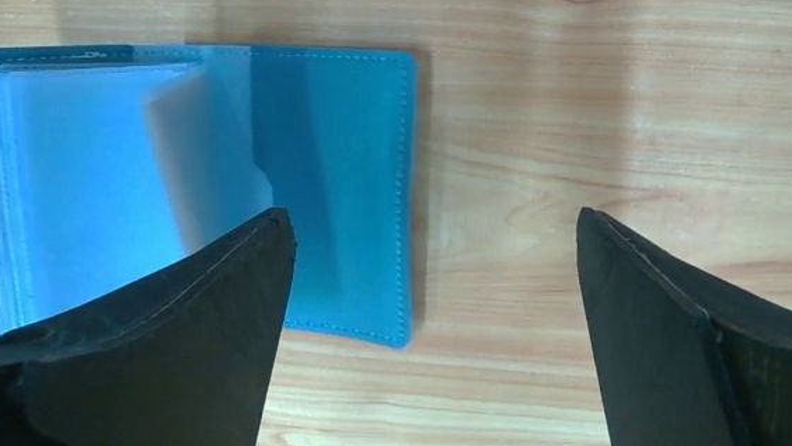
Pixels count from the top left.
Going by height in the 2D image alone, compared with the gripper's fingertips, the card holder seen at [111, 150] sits higher.
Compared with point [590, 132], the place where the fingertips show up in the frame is lower.
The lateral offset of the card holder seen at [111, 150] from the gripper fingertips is 8.1 centimetres to the left.
